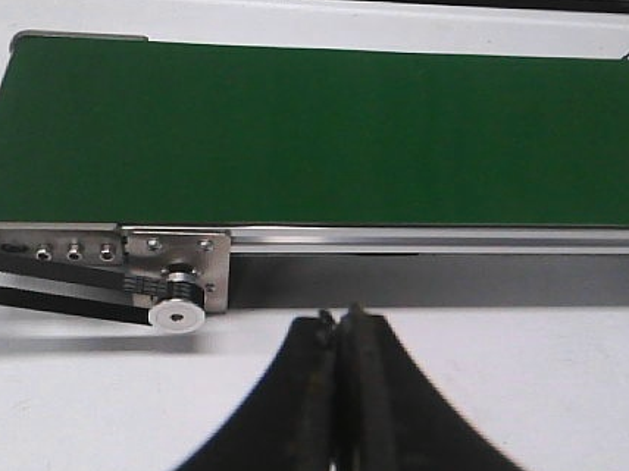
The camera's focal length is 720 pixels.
Let me know the depth of the white table seen at (88, 467). Use centimetres. Round it. Leave out the unit. 34
If you stretched a string from pixel (44, 198) straight to the white table seen at (88, 467), how long would it be? Use centimetres. Round it. Leave out the unit. 13
Measure pixel (318, 140) to pixel (448, 60), straight line. Use centimetres. Round it. Leave out the unit. 12
Between pixel (316, 87) and pixel (537, 11), what's the distance? Use centimetres. Round it. Leave out the unit. 31
Report the depth value at pixel (537, 11). Use centimetres. Round it. Leave out the unit. 64
Hey, which is nearer the camera, pixel (44, 198) or pixel (448, 60)? pixel (44, 198)
Tell me how far into the scene pixel (115, 197) sits, measured from the camera. Use centimetres. Round it. Leave out the unit. 36
Please report the distance between the lens and pixel (180, 19). Use centimetres. Round it. Leave out the unit. 57
